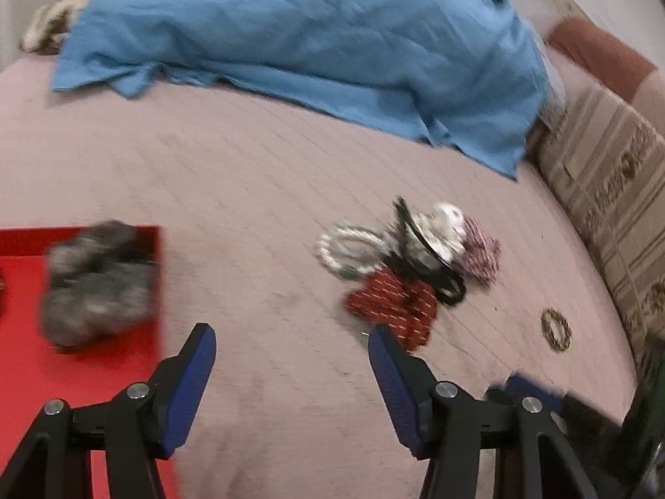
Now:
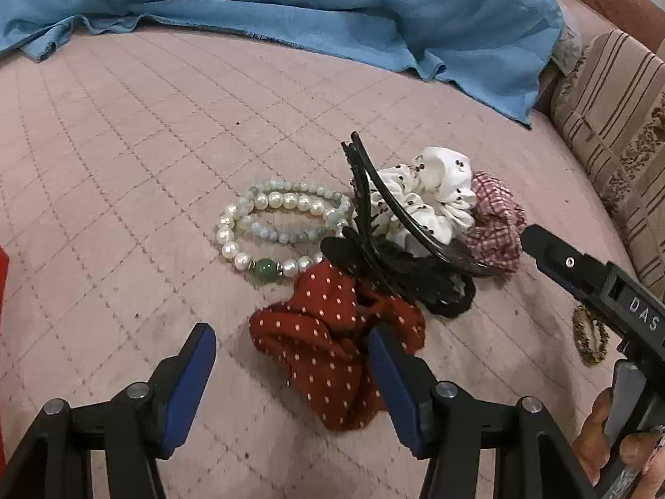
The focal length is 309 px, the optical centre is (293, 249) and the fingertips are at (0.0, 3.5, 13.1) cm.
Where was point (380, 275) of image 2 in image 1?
[414, 275]
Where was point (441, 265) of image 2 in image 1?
[445, 273]
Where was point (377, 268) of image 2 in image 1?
[412, 271]
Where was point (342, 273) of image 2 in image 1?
[393, 274]
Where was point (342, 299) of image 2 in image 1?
[394, 290]
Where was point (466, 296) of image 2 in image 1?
[460, 293]
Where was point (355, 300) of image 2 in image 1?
[402, 290]
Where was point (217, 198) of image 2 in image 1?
[312, 229]
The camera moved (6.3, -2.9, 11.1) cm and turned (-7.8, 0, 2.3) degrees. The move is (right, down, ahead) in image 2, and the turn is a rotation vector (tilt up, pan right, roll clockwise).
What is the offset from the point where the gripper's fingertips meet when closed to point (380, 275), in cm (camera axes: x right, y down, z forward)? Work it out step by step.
Same point in image 1: (414, 275)
Lens distortion: small
With the camera's turn undone = (414, 275) rotated by (7.8, 0, -2.3) degrees = (414, 228)
Shift in y = 228 - 275 = -47 px
Pixels from centre = 228 - 249 = -21 px
Depth = (focal length * move down - pixels from centre * move ahead) / shift = (309 * (-2.9) - (-21) * 11.1) / (-47) = (-896.1 - (-233.1)) / (-47) = -663 / (-47) = 14.1 cm
Right of the camera = (x - centre x) * depth / focal length = (380 - 293) * 14.1 / 309 = 4.0 cm
Down from the camera = (y - centre y) * depth / focal length = (275 - 249) * 14.1 / 309 = 1.2 cm
Offset = (right, down, depth) - fingertips = (4.0, 1.2, 14.1) - (0.0, 3.5, 13.1) = (4.0, -2.3, 1.0) cm
Between the fingers? no
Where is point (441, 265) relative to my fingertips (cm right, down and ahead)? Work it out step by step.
Same point in image 1: (445, 273)
Lens distortion: large, but it has little effect on this depth
With the camera's turn undone = (445, 273) rotated by (7.8, 0, -2.3) degrees = (445, 225)
Shift in y = 225 - 265 = -40 px
Pixels from centre = 225 - 249 = -24 px
Depth = (focal length * move down - pixels from centre * move ahead) / shift = (309 * (-2.9) - (-24) * 11.1) / (-40) = (-896.1 - (-266.4)) / (-40) = -629.7 / (-40) = 15.7 cm
Right of the camera ~ 8.2 cm
Down from the camera ~ 0.9 cm
Offset = (right, down, depth) - fingertips = (8.2, 0.9, 15.7) - (0.0, 3.5, 13.1) = (8.2, -2.6, 2.6) cm
Between the fingers? no
